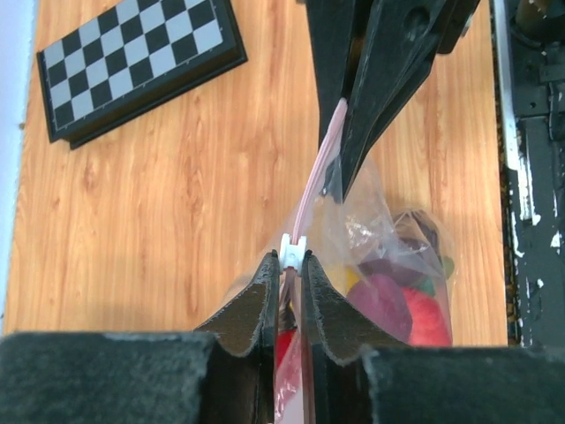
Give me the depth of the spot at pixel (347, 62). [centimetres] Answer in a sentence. The camera is separated from the spot at pixel (347, 62) by 13.3 cm.
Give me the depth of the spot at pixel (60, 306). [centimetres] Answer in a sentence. The camera is separated from the spot at pixel (60, 306) by 56.9 cm.
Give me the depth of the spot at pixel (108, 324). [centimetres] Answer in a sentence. The camera is separated from the spot at pixel (108, 324) by 53.4 cm.
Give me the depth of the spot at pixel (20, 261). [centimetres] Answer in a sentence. The camera is separated from the spot at pixel (20, 261) by 61.0 cm.
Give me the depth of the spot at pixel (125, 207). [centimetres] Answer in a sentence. The camera is separated from the spot at pixel (125, 207) by 55.1 cm.
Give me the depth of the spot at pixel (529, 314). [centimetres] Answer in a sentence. The camera is separated from the spot at pixel (529, 314) by 36.0 cm.
